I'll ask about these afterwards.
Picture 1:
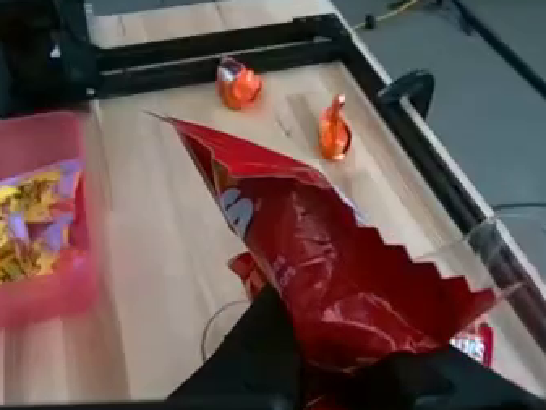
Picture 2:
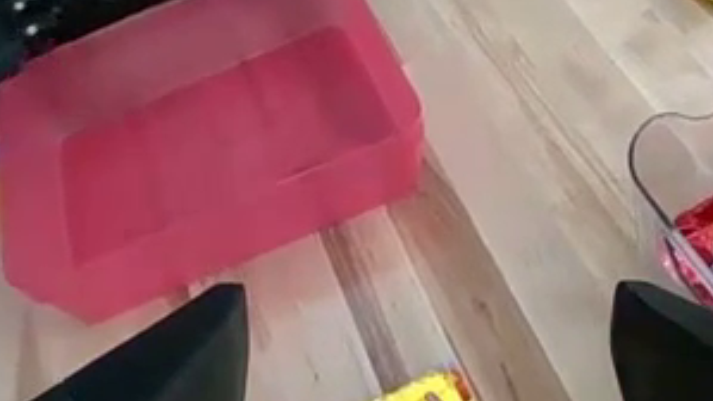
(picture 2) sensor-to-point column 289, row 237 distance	47.9 cm
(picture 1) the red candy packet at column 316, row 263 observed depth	9.1 cm
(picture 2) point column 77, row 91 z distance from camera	55.4 cm
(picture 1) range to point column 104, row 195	51.2 cm
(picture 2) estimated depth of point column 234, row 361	9.5 cm
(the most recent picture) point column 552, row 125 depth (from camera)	49.0 cm
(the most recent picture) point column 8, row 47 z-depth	47.5 cm
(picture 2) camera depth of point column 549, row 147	48.1 cm
